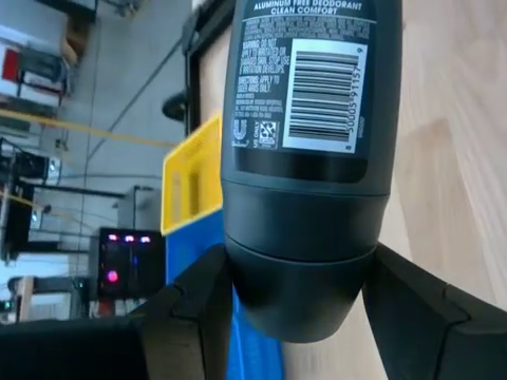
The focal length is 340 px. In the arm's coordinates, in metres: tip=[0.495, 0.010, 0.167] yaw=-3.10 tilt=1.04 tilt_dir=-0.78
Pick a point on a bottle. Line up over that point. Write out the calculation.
Bottle: at (312, 94)
Where the gripper would land: (486, 279)
Gap right in the picture: about 0.036 m (measured in the arm's xy plane; from this camera angle, the point appears left of the landing spot)
Gap up in the picture: about 0.026 m
Picture right, in the arm's axes = (cos(yaw), sin(yaw)) = (cos(-3.10), sin(-3.10)) = (-0.999, -0.042)
Picture up, in the arm's axes = (-sin(yaw), cos(yaw)) = (0.042, -0.999)
Move = gap right * picture right + gap up * picture up = 0.036 * (-0.999, -0.042) + 0.026 * (0.042, -0.999) = (-0.035, -0.027) m
Goal = tip + move = (0.495, 0.010) + (-0.035, -0.027) = (0.460, -0.017) m
Length of the move = sqrt((-0.035)^2 + (-0.027)^2) = 0.044 m
Lined up before the move (within 0.02 m)? 0.044 >= 0.02, so no
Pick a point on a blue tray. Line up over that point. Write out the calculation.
Blue tray: at (256, 359)
Where the gripper would land: (486, 279)
Gap right in the picture: about -0.186 m
Gap up in the picture: about -0.058 m
Picture right, in the arm's axes = (cos(yaw), sin(yaw)) = (cos(-3.10), sin(-3.10)) = (-0.999, -0.042)
Picture up, in the arm's axes = (-sin(yaw), cos(yaw)) = (0.042, -0.999)
Move = gap right * picture right + gap up * picture up = -0.186 * (-0.999, -0.042) + (-0.058) * (0.042, -0.999) = (0.183, 0.066) m
Goal = tip + move = (0.495, 0.010) + (0.183, 0.066) = (0.678, 0.076) m
Length of the move = sqrt(0.183^2 + 0.066^2) = 0.195 m
Lined up before the move (within 0.02 m)? 0.195 >= 0.02, so no
